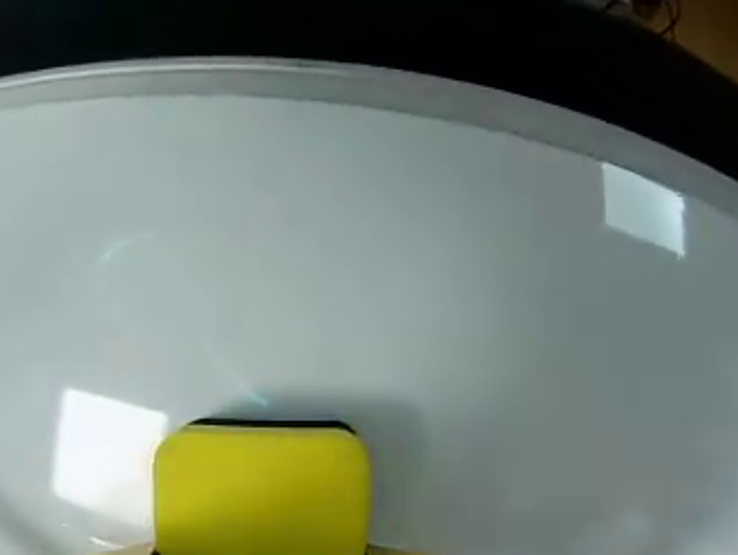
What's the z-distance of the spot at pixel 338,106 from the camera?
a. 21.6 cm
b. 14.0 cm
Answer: b
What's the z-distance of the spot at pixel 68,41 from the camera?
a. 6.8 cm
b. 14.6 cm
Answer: b
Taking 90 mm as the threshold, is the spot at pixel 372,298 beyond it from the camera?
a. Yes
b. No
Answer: a
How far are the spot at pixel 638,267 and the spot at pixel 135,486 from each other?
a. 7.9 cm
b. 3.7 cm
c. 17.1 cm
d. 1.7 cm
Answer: c
